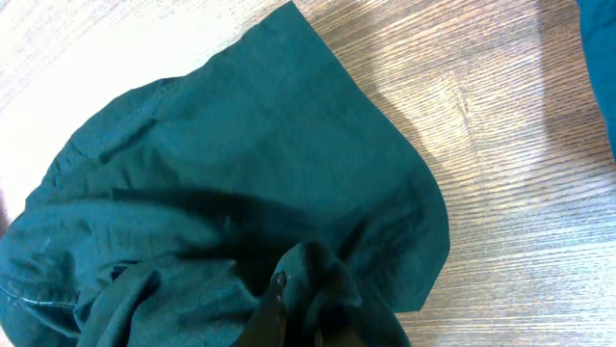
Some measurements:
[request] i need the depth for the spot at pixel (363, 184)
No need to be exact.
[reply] It's about 9 inches away.
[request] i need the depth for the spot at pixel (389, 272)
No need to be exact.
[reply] It's about 8 inches away.
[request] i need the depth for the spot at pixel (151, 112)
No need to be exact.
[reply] It's about 10 inches away.
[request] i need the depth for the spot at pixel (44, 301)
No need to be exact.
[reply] It's about 12 inches away.
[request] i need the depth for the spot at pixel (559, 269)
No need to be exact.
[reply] It's about 8 inches away.
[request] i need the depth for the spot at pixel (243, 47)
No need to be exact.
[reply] It's about 9 inches away.
